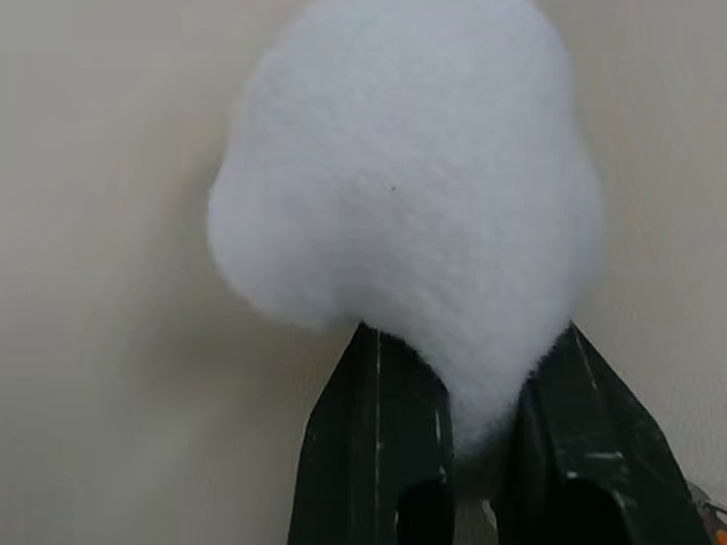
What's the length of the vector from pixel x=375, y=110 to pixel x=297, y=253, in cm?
1.7cm
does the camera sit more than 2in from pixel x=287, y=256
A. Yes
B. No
A. Yes
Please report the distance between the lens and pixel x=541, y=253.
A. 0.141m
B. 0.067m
B. 0.067m
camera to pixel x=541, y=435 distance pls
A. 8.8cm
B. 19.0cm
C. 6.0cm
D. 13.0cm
C. 6.0cm
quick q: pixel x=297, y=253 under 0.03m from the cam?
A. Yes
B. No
B. No
